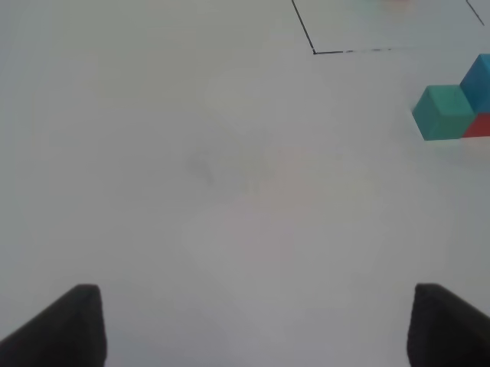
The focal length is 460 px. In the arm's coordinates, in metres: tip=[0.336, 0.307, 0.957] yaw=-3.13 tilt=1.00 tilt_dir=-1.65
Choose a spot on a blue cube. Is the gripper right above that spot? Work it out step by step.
Blue cube: at (475, 84)
Where the gripper would land: below the picture
Gap right in the picture ≈ 0.244 m
Gap up in the picture ≈ 0.287 m
Picture right, in the arm's axes = (cos(yaw), sin(yaw)) = (cos(-3.13), sin(-3.13)) = (-1.000, -0.012)
Picture up, in the arm's axes = (-sin(yaw), cos(yaw)) = (0.012, -1.000)
Move = gap right × picture right + gap up × picture up = 0.244 × (-1.000, -0.012) + 0.287 × (0.012, -1.000) = (-0.241, -0.290) m
Target = tip + move = (0.336, 0.307) + (-0.241, -0.290) = (0.095, 0.017) m
Length of the move = √((-0.241)² + (-0.290)²) = 0.377 m
Lined up (within 0.02 m)? 0.377 ≥ 0.02, so no
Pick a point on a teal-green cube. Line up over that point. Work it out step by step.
Teal-green cube: at (442, 112)
Where the gripper would land: below the picture
Gap right in the picture ≈ 0.214 m
Gap up in the picture ≈ 0.265 m
Picture right, in the arm's axes = (cos(yaw), sin(yaw)) = (cos(-3.13), sin(-3.13)) = (-1.000, -0.012)
Picture up, in the arm's axes = (-sin(yaw), cos(yaw)) = (0.012, -1.000)
Move = gap right × picture right + gap up × picture up = 0.214 × (-1.000, -0.012) + 0.265 × (0.012, -1.000) = (-0.211, -0.268) m
Target = tip + move = (0.336, 0.307) + (-0.211, -0.268) = (0.125, 0.039) m
Length of the move = √((-0.211)² + (-0.268)²) = 0.341 m
Lined up before moving (within 0.02 m)? 0.341 ≥ 0.02, so no
